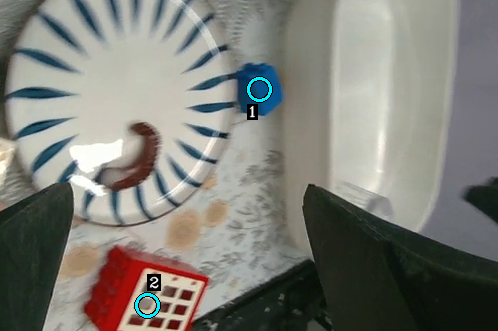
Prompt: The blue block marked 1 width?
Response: Approximately 44 millimetres

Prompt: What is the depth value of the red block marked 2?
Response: Approximately 332 millimetres

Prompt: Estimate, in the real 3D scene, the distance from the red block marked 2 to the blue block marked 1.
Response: Approximately 214 millimetres

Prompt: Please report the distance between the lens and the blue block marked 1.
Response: Approximately 368 millimetres

